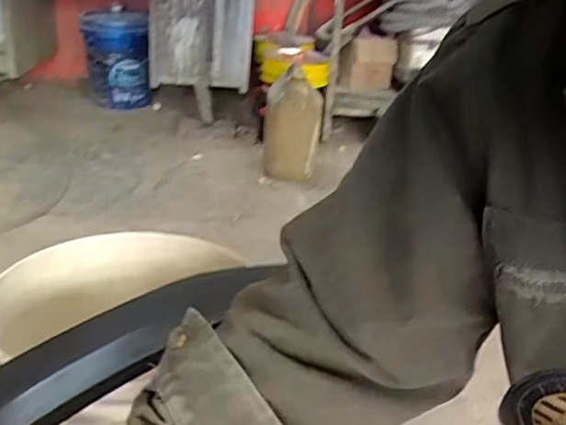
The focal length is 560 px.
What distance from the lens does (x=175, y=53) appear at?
1.91m

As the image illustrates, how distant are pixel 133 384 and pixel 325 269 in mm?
244

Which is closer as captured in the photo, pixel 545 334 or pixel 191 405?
pixel 545 334

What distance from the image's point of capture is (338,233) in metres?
0.34

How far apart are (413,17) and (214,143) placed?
2.611 feet

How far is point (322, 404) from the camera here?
13.97 inches

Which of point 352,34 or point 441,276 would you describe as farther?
point 352,34

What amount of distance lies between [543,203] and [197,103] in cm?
192.1

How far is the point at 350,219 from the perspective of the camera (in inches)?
13.19

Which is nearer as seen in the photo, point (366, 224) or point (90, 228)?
point (366, 224)

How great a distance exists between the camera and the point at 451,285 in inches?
11.80

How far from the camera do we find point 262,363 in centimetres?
35.1

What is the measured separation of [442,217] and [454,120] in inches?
1.92

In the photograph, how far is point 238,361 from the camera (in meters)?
0.35

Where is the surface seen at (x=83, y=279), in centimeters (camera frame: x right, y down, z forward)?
(-24.9, 8.3, 70.2)

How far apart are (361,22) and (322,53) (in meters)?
0.17

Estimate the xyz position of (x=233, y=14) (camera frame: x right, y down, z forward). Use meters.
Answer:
(-0.159, -0.641, 1.822)

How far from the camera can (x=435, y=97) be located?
0.27 m

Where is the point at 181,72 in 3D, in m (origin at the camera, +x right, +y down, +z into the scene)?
(-0.357, -0.493, 1.981)

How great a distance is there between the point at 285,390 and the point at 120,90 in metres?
2.04

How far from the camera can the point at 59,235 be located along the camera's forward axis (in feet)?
4.78

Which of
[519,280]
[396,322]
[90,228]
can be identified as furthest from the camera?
[90,228]

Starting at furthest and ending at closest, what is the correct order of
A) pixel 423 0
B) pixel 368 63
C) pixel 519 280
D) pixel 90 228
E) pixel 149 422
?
pixel 368 63, pixel 423 0, pixel 90 228, pixel 149 422, pixel 519 280
